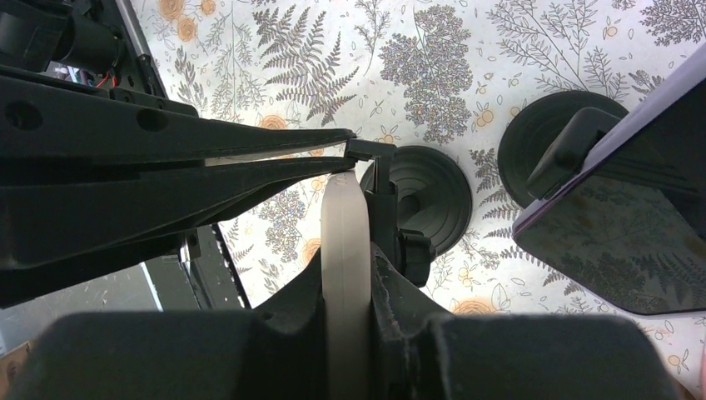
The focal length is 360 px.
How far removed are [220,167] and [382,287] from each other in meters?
0.08

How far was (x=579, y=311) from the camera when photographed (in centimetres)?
32.0

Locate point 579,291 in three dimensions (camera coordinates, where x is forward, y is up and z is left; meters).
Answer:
(0.319, -0.078, -0.200)

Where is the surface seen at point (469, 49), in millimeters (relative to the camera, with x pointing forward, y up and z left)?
(334, 144, -105)

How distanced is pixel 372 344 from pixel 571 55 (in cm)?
33.1

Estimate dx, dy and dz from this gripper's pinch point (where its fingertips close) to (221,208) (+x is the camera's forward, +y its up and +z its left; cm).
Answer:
(-0.5, 1.6, 5.4)

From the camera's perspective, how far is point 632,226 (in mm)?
126

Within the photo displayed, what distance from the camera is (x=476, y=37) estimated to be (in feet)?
1.09

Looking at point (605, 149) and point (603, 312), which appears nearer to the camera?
point (605, 149)

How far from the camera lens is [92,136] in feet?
0.35

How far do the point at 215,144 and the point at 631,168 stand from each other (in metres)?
0.14

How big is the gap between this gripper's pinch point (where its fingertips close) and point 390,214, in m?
0.02

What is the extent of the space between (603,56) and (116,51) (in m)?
0.53

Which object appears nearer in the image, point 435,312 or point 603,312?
point 435,312

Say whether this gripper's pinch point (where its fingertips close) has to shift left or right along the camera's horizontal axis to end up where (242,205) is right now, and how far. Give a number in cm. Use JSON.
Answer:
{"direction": "left", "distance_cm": 5.6}

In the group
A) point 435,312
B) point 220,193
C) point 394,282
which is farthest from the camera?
point 220,193

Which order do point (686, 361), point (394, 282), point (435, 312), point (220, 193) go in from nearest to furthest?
point (435, 312) → point (394, 282) → point (220, 193) → point (686, 361)

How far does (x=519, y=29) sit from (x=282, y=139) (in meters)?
0.28

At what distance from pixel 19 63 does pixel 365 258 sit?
466 mm

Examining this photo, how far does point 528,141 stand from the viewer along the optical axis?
12.32 inches

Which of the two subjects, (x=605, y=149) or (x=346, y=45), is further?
(x=346, y=45)

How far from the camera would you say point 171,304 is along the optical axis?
46.1 centimetres

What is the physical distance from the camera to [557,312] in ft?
1.07

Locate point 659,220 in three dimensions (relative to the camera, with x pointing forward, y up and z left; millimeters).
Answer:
(116, -5, -99)

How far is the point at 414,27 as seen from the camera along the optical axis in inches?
13.72

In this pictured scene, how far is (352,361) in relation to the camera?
3.34 inches

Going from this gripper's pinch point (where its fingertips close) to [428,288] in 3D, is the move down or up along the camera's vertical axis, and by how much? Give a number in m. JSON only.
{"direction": "down", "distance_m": 0.066}
